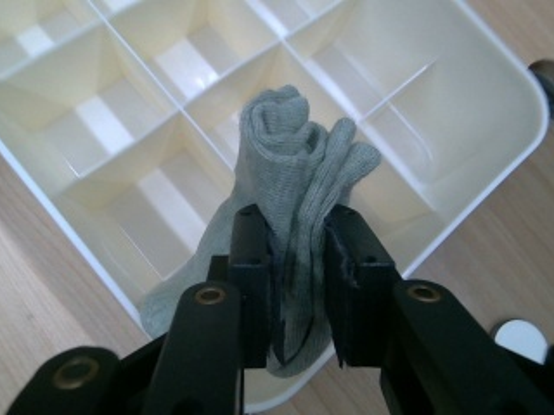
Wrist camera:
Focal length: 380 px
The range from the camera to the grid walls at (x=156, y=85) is 0.179 m.
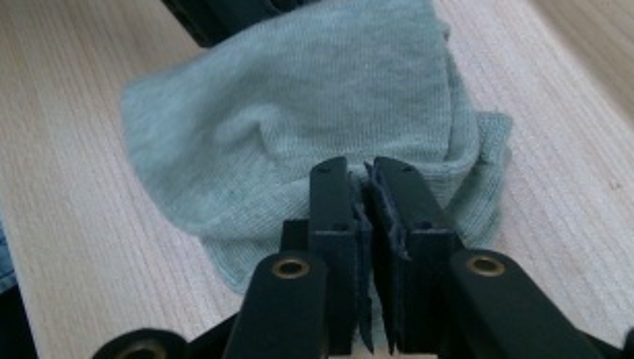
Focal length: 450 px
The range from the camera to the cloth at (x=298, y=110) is 0.095 m.
